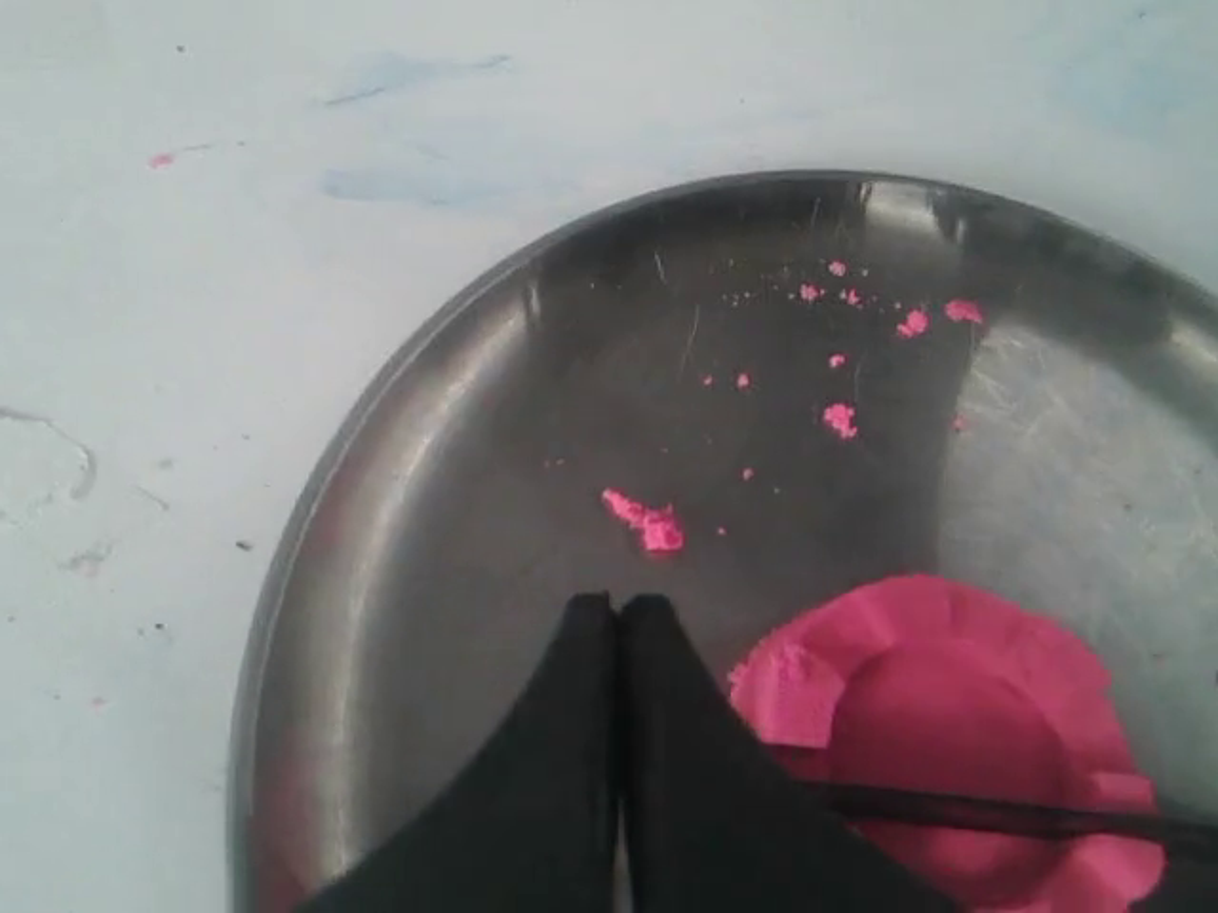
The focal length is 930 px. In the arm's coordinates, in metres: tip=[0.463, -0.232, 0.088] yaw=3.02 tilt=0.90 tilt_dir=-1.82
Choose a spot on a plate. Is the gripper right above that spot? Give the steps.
Plate: pixel (440, 495)
Spot straight below the gripper: (562, 758)
Gap right in the picture ≈ -0.027 m
Gap up in the picture ≈ 0.049 m
Picture right, in the arm's axes = (cos(yaw), sin(yaw)) = (cos(3.02), sin(3.02)) = (-0.993, 0.121)
Picture up, in the arm's axes = (-sin(yaw), cos(yaw)) = (-0.121, -0.993)
Move = gap right * picture right + gap up * picture up = -0.027 * (-0.993, 0.121) + 0.049 * (-0.121, -0.993) = (0.021, -0.052) m
New position = tip + move = (0.463, -0.232) + (0.021, -0.052) = (0.484, -0.284) m
Length of the move = sqrt(0.021^2 + (-0.052)^2) = 0.056 m
Lined up (within 0.02 m)? 0.056 >= 0.02, so no
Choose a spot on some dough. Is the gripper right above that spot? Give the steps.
Dough: pixel (952, 723)
Spot straight below the gripper: (562, 758)
Gap right in the picture ≈ 0.060 m
Gap up in the picture ≈ 0.001 m
Picture right, in the arm's axes = (cos(yaw), sin(yaw)) = (cos(3.02), sin(3.02)) = (-0.993, 0.121)
Picture up, in the arm's axes = (-sin(yaw), cos(yaw)) = (-0.121, -0.993)
Move = gap right * picture right + gap up * picture up = 0.060 * (-0.993, 0.121) + 0.001 * (-0.121, -0.993) = (-0.060, 0.006) m
New position = tip + move = (0.463, -0.232) + (-0.060, 0.006) = (0.403, -0.226) m
Length of the move = sqrt((-0.060)^2 + 0.006^2) = 0.060 m
Lined up (within 0.02 m)? 0.060 >= 0.02, so no
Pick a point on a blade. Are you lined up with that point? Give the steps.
Blade: pixel (1009, 816)
Spot straight below the gripper: (562, 758)
Gap right in the picture ≈ 0.066 m
Gap up in the picture ≈ -0.013 m
Picture right, in the arm's axes = (cos(yaw), sin(yaw)) = (cos(3.02), sin(3.02)) = (-0.993, 0.121)
Picture up, in the arm's axes = (-sin(yaw), cos(yaw)) = (-0.121, -0.993)
Move = gap right * picture right + gap up * picture up = 0.066 * (-0.993, 0.121) + (-0.013) * (-0.121, -0.993) = (-0.064, 0.021) m
New position = tip + move = (0.463, -0.232) + (-0.064, 0.021) = (0.399, -0.211) m
Length of the move = sqrt((-0.064)^2 + 0.021^2) = 0.067 m
Lined up (within 0.02 m)? 0.067 >= 0.02, so no
